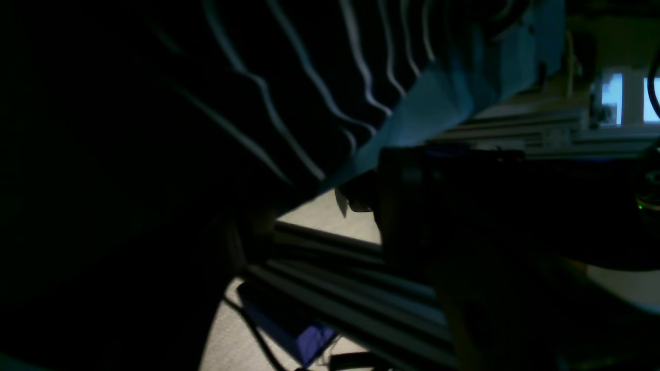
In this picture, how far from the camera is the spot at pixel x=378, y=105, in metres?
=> 0.182 m
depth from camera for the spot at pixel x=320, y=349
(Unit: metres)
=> 0.268 m
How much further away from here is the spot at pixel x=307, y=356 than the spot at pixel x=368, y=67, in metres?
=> 0.090 m
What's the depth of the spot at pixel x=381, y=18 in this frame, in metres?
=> 0.169 m
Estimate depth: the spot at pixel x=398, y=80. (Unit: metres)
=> 0.194 m
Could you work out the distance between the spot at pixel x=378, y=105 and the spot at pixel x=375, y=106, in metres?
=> 0.004 m
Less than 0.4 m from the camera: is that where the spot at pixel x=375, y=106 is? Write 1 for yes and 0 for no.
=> 1
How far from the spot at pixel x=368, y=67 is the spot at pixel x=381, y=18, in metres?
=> 0.031 m
